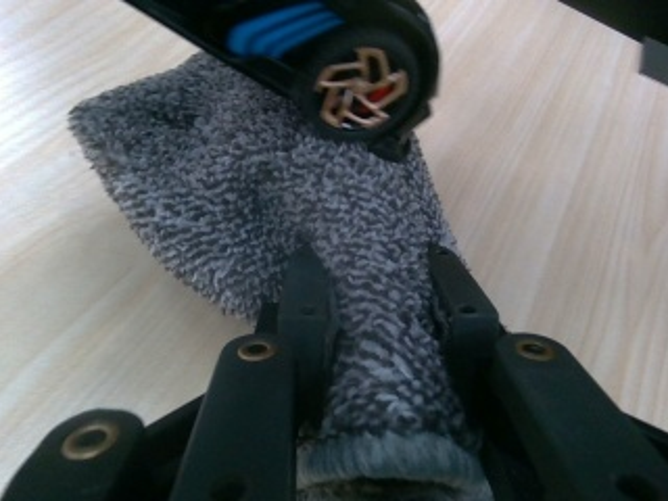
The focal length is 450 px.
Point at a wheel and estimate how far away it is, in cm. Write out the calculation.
Pixel: (358, 86)
Edge pixels: (302, 112), (414, 56)
Size in the image = √((414 - 302)² + (112 - 56)²) = 125 px
Real size ≈ 2.1 cm
Depth = focal length · real size / size in the image = 450 · 2.1 / 125 = 7.6 cm
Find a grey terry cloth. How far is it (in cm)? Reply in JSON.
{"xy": [232, 188], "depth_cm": 10.9}
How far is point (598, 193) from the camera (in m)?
0.22
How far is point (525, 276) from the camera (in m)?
0.18
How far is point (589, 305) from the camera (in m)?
0.18
